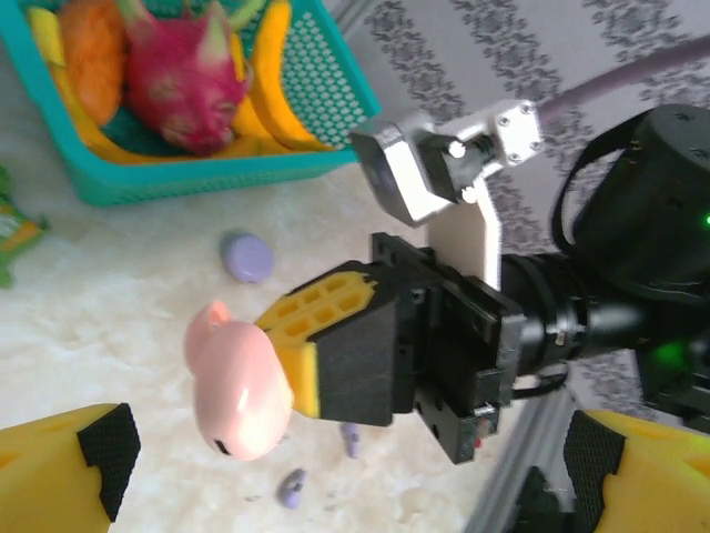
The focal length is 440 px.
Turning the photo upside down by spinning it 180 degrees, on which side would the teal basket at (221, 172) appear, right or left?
right
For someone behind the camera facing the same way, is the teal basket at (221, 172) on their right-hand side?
no
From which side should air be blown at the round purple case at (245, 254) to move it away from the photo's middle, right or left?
right
